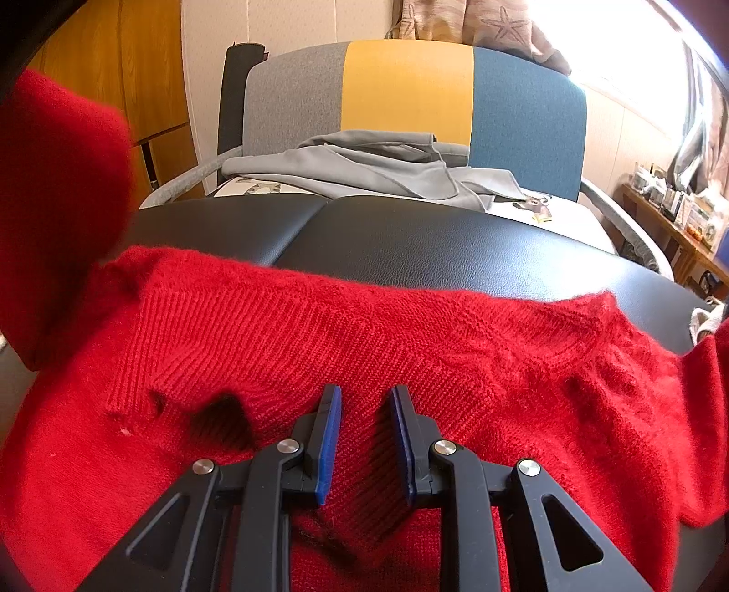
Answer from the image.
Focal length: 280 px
**Question:** What's the depth to the spot at pixel (199, 487), in cm?
**Answer:** approximately 5.6 centimetres

**Question:** What's the depth to the spot at pixel (418, 398), in cm?
**Answer:** approximately 11.4 centimetres

**Question:** What's the depth to the spot at pixel (162, 475), in cm?
**Answer:** approximately 9.3 centimetres

**Question:** What's the depth to the spot at pixel (392, 478), in cm?
**Answer:** approximately 9.6 centimetres

**Question:** What's the depth to the spot at pixel (430, 410), in cm?
**Answer:** approximately 11.0 centimetres

**Question:** What's the depth to the spot at pixel (540, 384), in cm?
**Answer:** approximately 11.8 centimetres

**Question:** How much distance separates the camera from the spot at pixel (570, 461), in cm?
**Answer:** approximately 9.6 centimetres

